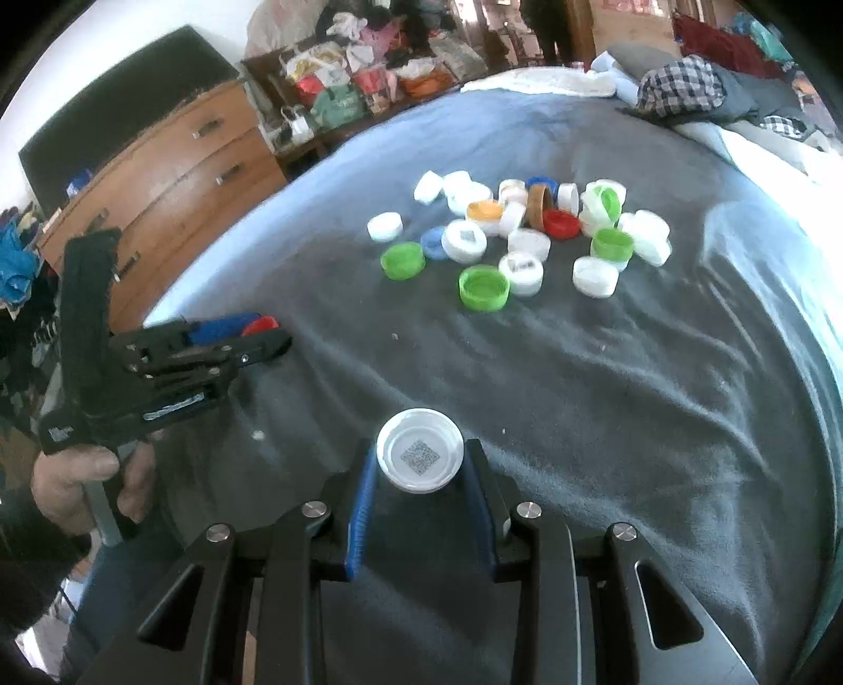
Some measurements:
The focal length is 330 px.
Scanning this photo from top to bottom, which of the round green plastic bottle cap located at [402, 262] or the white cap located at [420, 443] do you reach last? The white cap
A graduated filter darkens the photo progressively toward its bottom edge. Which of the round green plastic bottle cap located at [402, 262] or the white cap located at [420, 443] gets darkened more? The white cap
